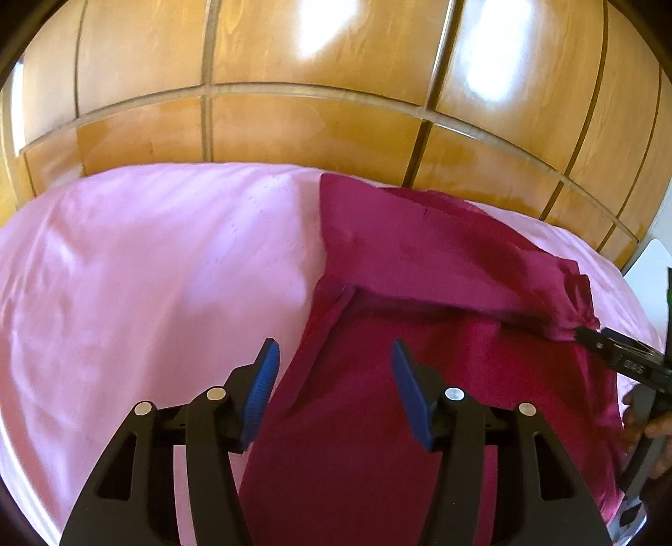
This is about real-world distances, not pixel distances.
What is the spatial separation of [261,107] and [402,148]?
27.1cm

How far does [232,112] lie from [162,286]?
1.170 feet

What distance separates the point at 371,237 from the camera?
249mm

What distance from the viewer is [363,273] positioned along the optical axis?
0.204 metres

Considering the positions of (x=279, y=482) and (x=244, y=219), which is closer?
(x=279, y=482)

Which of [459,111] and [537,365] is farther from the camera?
[459,111]

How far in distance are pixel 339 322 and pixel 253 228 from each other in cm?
14.6

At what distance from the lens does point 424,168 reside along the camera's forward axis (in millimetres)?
460

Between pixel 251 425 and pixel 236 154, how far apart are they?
0.492 metres

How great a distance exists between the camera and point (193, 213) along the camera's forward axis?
0.278 metres

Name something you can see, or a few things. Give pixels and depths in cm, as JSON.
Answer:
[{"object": "pink sheet", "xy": [159, 269], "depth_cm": 21.2}, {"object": "glossy wooden panelled wall", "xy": [336, 117], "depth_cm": 39.6}, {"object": "dark red garment", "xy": [420, 318], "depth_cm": 21.4}]

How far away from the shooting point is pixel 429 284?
202mm

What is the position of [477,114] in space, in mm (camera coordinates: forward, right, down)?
(367, 270, -317)

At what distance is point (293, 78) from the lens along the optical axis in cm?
33.9

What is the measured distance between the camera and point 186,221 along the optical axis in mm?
267

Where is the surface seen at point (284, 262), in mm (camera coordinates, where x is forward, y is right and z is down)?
(243, -48, -17)

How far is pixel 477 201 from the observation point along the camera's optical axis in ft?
1.656

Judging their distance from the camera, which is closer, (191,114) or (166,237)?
(166,237)
